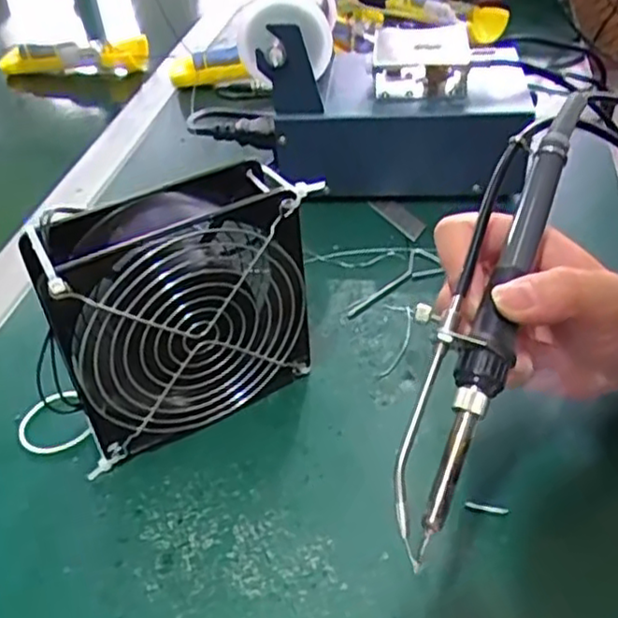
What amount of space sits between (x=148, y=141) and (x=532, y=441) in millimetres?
412

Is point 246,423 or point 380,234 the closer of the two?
point 246,423

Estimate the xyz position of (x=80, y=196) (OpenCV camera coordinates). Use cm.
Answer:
(-18.0, -8.9, 54.3)

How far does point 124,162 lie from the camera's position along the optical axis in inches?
22.28

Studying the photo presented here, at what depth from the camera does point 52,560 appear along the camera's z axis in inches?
12.36

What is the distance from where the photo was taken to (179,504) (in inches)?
13.08

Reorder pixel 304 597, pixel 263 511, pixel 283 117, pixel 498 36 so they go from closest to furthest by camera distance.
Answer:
1. pixel 304 597
2. pixel 263 511
3. pixel 283 117
4. pixel 498 36

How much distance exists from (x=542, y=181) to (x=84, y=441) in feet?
0.848

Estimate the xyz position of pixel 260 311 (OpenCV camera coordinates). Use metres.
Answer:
(-0.024, 0.001, 0.340)

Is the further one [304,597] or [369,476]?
[369,476]

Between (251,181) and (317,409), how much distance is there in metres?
0.126

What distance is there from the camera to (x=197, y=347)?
0.330 meters

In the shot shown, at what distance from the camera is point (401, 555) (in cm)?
30.4

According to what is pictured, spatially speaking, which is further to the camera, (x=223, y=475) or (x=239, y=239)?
(x=223, y=475)

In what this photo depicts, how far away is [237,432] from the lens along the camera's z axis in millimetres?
365

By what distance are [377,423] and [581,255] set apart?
133 mm

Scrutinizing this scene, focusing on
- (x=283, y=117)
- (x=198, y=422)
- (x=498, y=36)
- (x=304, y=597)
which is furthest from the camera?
(x=498, y=36)

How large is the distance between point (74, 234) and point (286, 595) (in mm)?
183

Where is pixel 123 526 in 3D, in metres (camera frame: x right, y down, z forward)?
(-0.087, 0.102, 0.324)

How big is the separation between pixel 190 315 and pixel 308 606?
0.447 ft

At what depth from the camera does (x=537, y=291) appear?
0.263 meters

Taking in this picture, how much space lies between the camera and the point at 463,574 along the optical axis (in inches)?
11.82

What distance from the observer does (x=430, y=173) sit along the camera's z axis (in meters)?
0.515
